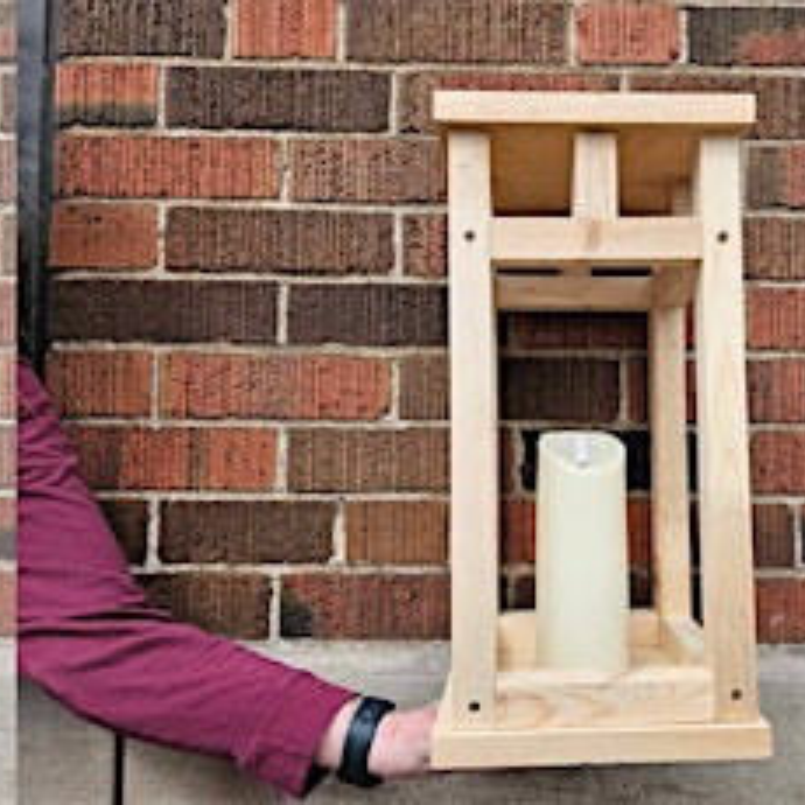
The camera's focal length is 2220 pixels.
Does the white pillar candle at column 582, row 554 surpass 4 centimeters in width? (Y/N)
Y

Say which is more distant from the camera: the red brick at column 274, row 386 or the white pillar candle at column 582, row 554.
the red brick

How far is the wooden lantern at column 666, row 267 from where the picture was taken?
168.4 centimeters

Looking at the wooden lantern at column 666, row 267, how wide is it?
20.8 centimeters

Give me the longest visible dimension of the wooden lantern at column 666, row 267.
47.7 centimeters

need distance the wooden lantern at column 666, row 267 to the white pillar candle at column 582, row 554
22.7 centimeters

